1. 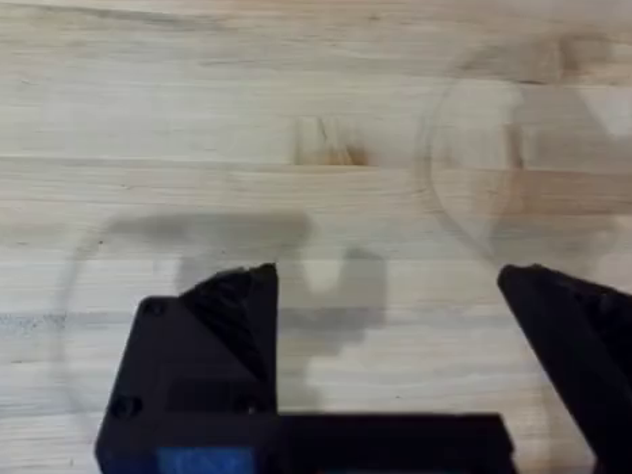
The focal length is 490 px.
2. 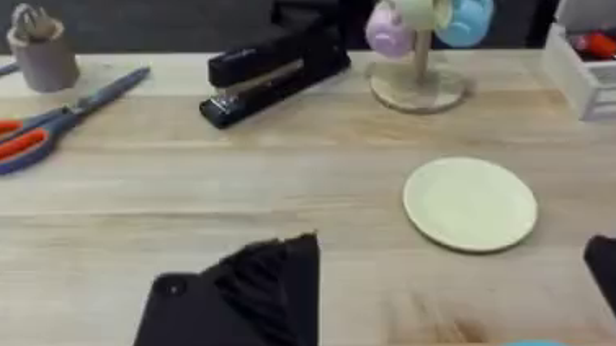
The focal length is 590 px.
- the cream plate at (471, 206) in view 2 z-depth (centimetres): 52.1
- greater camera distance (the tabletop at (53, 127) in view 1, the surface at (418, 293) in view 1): surface at (418, 293) in view 1
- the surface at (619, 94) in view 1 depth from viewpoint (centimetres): 54.7
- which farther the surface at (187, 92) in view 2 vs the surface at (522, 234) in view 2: surface at (187, 92) in view 2
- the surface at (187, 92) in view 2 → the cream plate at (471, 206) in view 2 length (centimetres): 33.4
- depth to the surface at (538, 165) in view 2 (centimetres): 56.4
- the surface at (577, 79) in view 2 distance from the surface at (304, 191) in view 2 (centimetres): 31.1
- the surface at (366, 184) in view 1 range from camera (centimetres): 48.6
